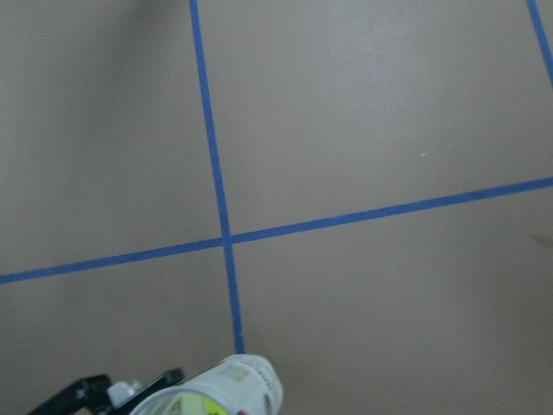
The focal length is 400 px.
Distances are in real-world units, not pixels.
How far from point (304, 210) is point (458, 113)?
20.6cm

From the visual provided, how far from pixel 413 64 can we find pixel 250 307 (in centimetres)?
33.7

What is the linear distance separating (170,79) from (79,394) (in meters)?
0.357

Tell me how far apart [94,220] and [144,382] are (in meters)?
0.195

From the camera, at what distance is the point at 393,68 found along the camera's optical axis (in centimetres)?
46.9

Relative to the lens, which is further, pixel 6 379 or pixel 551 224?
pixel 6 379

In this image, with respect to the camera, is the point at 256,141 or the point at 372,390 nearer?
the point at 372,390

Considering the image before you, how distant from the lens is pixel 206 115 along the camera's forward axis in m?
0.483

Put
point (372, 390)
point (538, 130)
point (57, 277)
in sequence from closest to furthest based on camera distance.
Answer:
point (372, 390)
point (538, 130)
point (57, 277)

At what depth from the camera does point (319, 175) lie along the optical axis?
457 mm

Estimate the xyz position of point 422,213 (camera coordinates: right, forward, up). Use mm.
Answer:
(160, 437, -9)

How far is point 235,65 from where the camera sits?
0.491 metres

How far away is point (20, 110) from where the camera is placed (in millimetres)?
511

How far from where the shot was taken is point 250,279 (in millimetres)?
445

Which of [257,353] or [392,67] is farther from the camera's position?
[392,67]

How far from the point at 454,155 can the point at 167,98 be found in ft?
1.132

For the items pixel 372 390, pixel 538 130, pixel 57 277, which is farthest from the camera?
pixel 57 277

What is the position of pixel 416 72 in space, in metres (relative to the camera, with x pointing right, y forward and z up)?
(0.163, 0.465, 0.156)

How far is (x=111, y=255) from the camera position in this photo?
0.466 m

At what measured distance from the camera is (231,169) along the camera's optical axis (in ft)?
1.537

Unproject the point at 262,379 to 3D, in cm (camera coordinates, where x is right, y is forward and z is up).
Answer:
(-1.2, 33.0, -14.4)

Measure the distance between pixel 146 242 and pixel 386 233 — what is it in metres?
0.274

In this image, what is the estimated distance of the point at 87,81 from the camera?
508mm
